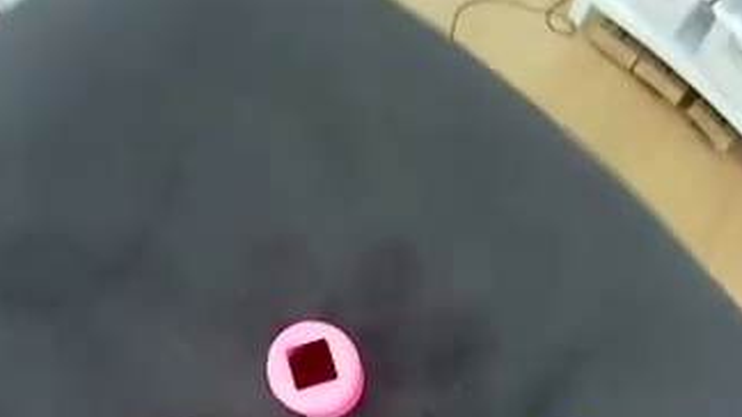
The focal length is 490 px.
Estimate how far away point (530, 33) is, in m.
1.26
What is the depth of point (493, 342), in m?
0.23
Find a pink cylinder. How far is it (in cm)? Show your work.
Pixel: (312, 367)
Opposite edges: (266, 371), (362, 371)
Span in pixels = 362 - 266 = 96 px
Actual span ≈ 3.6 cm
Depth = focal length · actual span / span in pixels = 490 · 3.6 / 96 = 18.4 cm
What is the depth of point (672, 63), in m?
1.10
